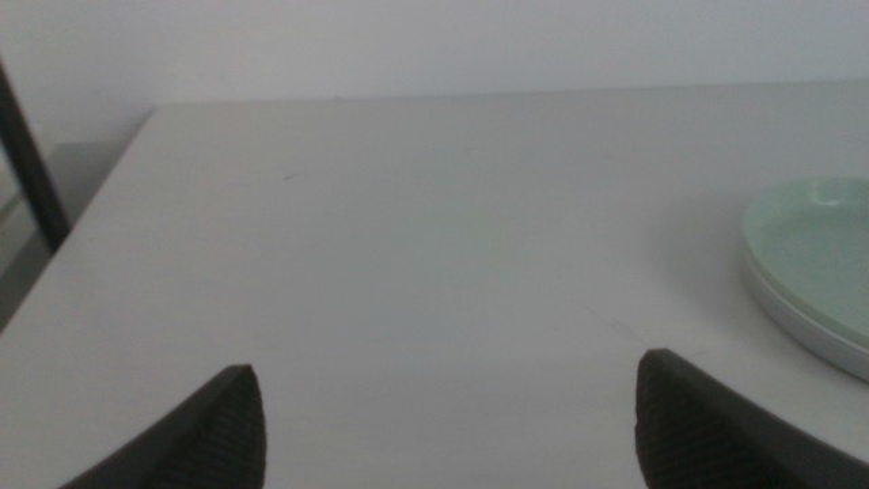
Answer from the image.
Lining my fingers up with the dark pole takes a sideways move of 0.26 metres left.
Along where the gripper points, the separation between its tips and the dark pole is 0.28 metres.
